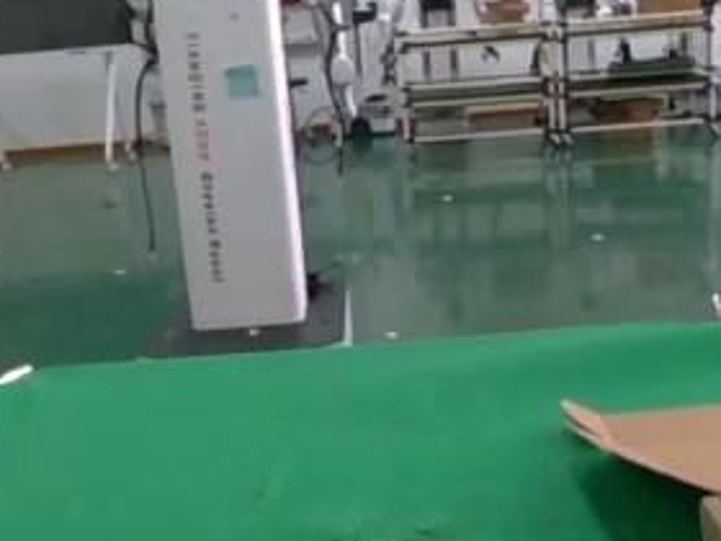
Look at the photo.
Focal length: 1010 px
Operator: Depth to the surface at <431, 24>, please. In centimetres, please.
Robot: About 598.0 cm.
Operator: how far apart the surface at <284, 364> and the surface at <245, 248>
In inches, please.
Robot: About 78.6 in.
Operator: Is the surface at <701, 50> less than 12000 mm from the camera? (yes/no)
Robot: Yes.
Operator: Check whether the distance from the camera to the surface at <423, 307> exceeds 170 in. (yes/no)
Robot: No.
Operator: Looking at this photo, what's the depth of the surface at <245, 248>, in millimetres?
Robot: About 2845 mm.
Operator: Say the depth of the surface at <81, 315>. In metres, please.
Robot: About 3.819 m.
